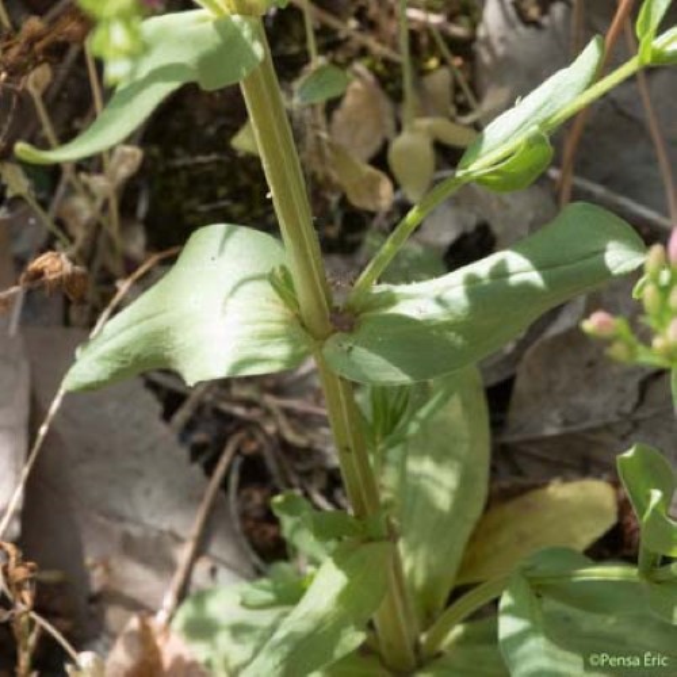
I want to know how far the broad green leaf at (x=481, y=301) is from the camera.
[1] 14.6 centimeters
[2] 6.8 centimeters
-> [1] 14.6 centimeters
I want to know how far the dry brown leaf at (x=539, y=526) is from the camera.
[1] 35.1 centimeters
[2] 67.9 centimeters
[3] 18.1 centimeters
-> [3] 18.1 centimeters
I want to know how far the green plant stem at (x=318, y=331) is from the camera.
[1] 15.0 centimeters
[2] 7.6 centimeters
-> [1] 15.0 centimeters
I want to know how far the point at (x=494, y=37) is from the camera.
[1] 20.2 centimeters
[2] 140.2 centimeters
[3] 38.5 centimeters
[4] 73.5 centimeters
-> [1] 20.2 centimeters
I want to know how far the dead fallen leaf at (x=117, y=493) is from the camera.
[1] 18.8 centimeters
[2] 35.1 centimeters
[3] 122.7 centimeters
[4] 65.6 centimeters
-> [1] 18.8 centimeters
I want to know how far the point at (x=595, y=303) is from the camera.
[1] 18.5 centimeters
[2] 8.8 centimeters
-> [1] 18.5 centimeters
